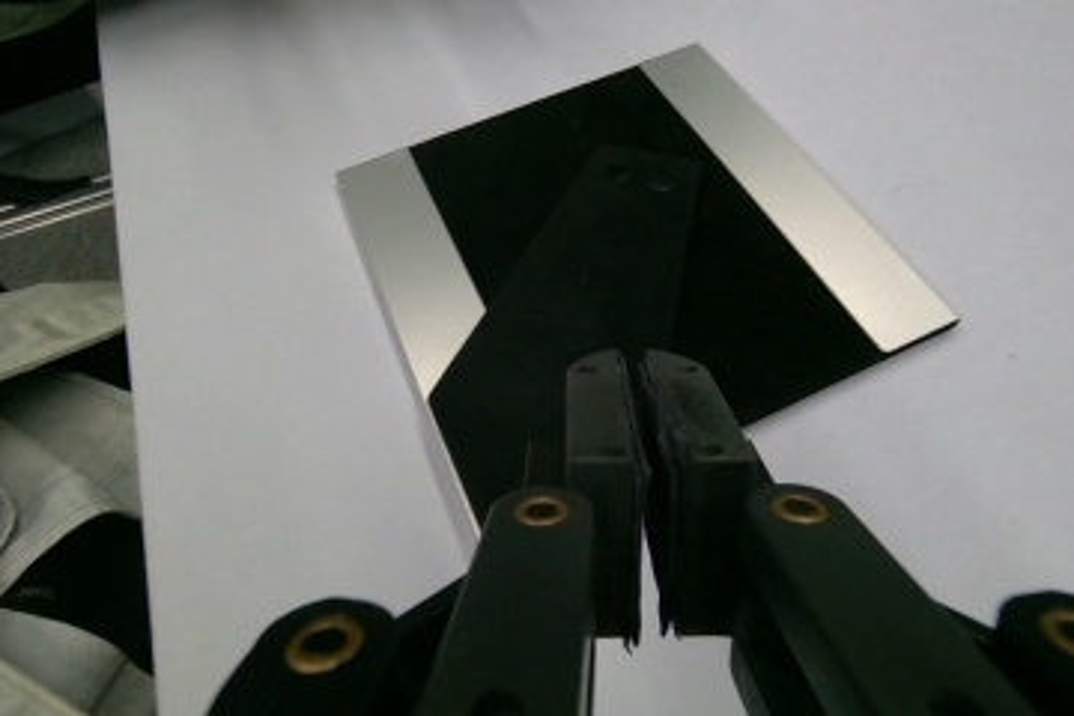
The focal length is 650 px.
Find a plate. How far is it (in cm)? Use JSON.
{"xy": [780, 192], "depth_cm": 23.2}
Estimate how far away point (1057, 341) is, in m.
0.20
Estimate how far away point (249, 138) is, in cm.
26.1
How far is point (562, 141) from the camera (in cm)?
24.9
